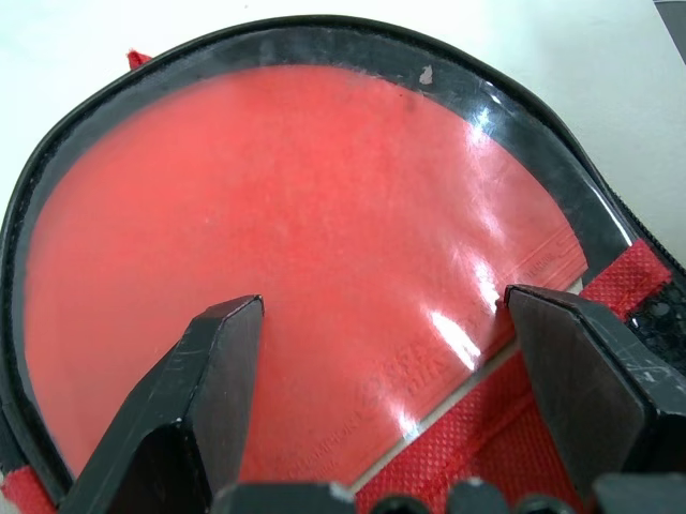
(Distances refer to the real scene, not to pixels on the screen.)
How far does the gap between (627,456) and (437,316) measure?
5.3 cm

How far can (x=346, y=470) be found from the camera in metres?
0.09

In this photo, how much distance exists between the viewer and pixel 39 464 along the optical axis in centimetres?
9.1

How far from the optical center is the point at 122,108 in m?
0.14

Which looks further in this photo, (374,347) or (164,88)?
(164,88)

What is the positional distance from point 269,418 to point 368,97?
0.11 metres

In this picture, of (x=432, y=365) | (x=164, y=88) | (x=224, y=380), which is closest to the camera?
(x=224, y=380)

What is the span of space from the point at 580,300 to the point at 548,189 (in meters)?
0.05

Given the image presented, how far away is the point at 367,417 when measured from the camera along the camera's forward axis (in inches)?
3.96

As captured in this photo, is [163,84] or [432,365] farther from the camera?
[163,84]

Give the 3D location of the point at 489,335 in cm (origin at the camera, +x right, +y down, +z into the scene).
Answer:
(3.7, 1.9, 10.6)

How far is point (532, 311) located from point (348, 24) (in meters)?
0.12

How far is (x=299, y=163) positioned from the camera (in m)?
0.14

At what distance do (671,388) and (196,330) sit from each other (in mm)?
76

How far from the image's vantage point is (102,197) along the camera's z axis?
0.13 metres

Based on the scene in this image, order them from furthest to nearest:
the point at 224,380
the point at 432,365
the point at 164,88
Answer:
1. the point at 164,88
2. the point at 432,365
3. the point at 224,380

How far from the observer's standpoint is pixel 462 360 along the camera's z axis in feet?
0.34

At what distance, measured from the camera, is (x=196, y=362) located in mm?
69

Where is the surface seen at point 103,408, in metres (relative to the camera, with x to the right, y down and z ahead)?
(-0.057, 0.036, 0.100)

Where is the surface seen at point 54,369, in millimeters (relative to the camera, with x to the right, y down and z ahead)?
(-73, 28, 106)

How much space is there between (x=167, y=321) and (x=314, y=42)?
0.361 ft

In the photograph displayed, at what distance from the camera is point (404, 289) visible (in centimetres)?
11.4
